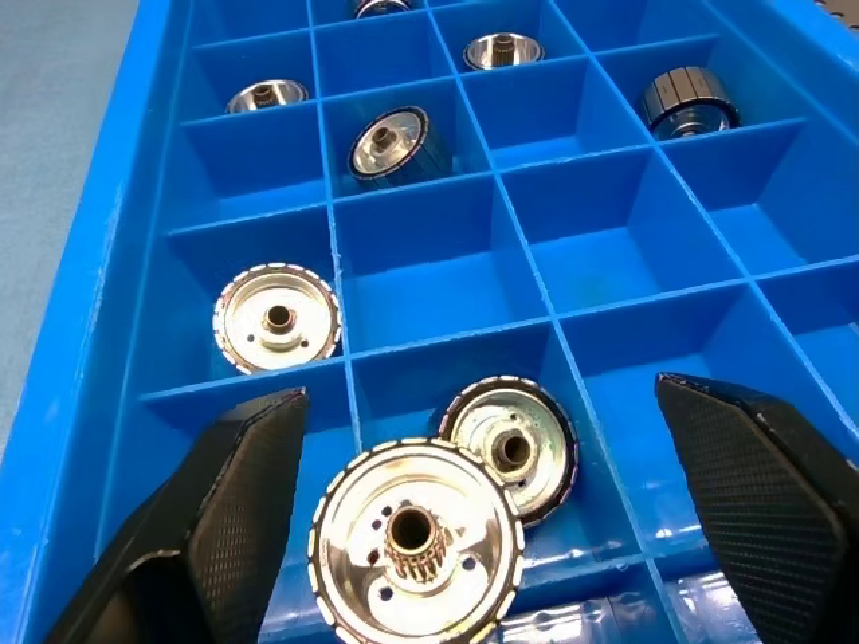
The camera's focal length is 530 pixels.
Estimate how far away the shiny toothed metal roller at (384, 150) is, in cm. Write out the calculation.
Physical size: about 3.6 cm
Edge pixels: (349, 160), (439, 137)
Size in pixels = sqrt((439 - 349)^2 + (160 - 137)^2) = 93 px
Depth = focal length * physical size / size in pixels = 530 * 3.6 / 93 = 20.5 cm
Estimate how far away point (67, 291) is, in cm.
13.5
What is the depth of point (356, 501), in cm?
11.3
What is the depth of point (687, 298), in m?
0.148
